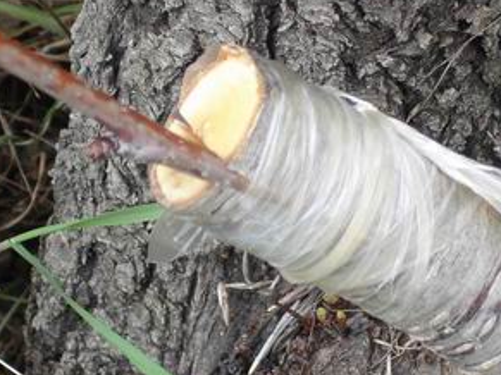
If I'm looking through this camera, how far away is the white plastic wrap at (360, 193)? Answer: 35.3 cm or so.
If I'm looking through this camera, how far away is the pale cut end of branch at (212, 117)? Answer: 35.1 cm or so.
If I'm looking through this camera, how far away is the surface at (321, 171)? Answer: 34.8 cm or so.
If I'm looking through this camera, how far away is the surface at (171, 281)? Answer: 46.4 cm or so.
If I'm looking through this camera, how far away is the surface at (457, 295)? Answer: 37.2 cm or so.
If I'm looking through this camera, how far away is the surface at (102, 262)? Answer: 47.5 cm or so.
